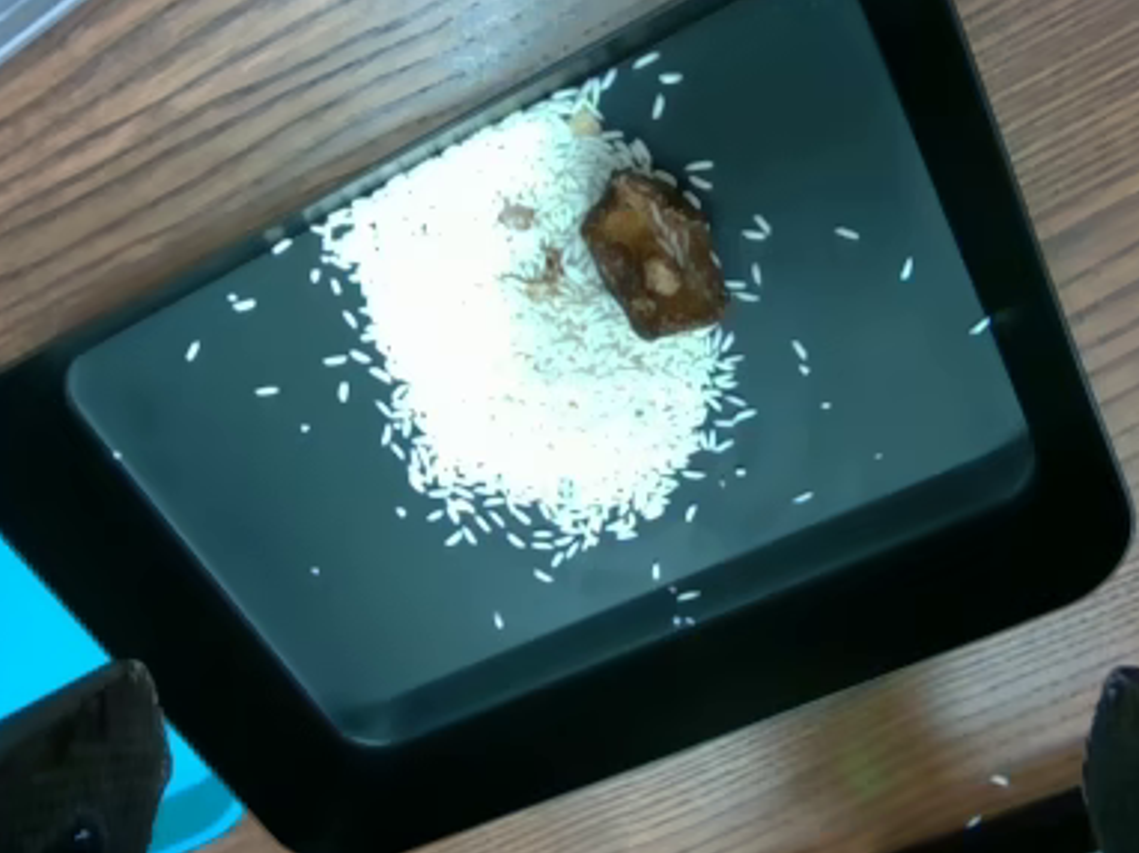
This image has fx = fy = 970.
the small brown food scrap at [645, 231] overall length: 0.044 meters
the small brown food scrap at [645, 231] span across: 0.029 meters
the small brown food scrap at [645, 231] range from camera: 0.241 meters
